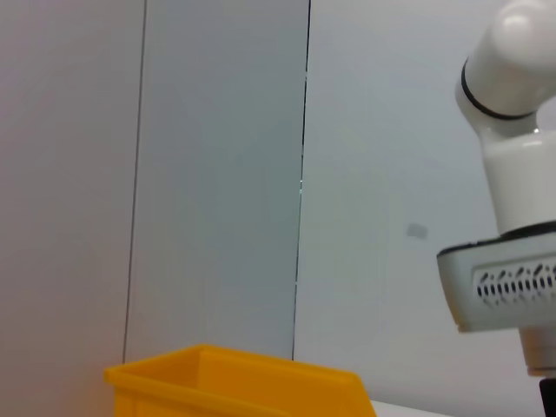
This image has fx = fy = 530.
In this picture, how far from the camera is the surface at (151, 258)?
about 57.0 cm

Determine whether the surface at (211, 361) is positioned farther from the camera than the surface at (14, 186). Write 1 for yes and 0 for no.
1

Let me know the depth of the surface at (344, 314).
about 87.1 cm

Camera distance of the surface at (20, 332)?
about 43.6 cm

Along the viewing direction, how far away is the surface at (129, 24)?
about 53.5 cm

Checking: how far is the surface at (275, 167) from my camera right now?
about 82.4 cm

